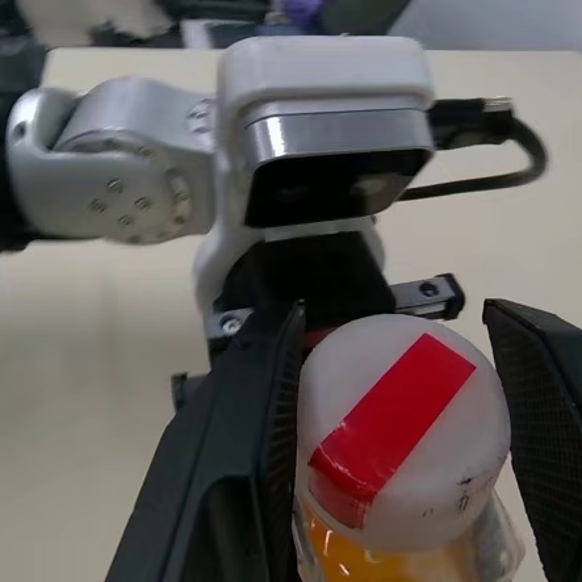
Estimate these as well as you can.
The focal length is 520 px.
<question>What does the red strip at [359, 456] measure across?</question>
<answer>11 mm</answer>
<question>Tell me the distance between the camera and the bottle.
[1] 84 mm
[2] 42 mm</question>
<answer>[1]</answer>
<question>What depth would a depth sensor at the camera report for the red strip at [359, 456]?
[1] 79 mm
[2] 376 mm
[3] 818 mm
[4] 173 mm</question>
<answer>[1]</answer>
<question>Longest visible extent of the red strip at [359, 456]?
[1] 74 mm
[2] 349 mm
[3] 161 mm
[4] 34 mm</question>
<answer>[4]</answer>
